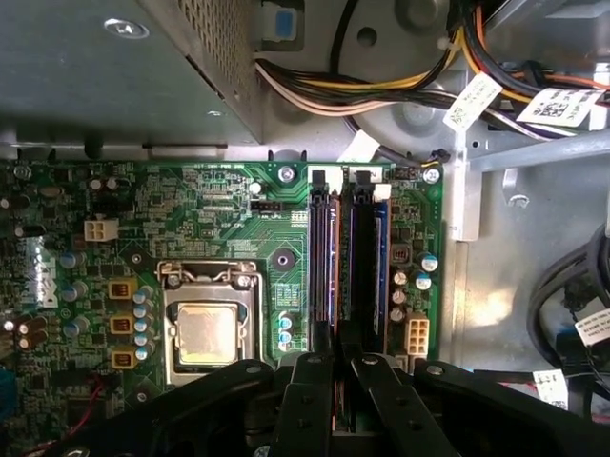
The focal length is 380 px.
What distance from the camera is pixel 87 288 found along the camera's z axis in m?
0.194

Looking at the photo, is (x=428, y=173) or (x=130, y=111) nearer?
(x=130, y=111)

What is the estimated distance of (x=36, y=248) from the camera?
19.3cm

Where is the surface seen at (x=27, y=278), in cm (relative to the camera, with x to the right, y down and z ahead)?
(-14.5, 2.4, 19.4)

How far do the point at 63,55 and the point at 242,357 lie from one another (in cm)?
15.8

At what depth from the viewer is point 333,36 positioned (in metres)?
0.191

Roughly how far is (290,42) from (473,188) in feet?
0.395

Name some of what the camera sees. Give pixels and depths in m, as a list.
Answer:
- processor (205, 333): 0.192 m

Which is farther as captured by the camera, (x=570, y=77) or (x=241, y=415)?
(x=570, y=77)

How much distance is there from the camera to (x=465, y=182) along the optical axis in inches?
7.64

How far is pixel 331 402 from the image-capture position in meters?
0.091

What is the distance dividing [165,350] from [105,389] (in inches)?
1.61

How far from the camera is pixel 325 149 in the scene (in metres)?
0.196

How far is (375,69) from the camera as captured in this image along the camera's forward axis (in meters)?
0.193

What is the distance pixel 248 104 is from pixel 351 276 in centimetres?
8.6

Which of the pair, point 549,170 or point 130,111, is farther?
point 549,170

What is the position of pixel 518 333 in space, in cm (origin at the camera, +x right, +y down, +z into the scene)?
(12.3, 5.8, 21.5)

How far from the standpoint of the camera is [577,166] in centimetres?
20.6
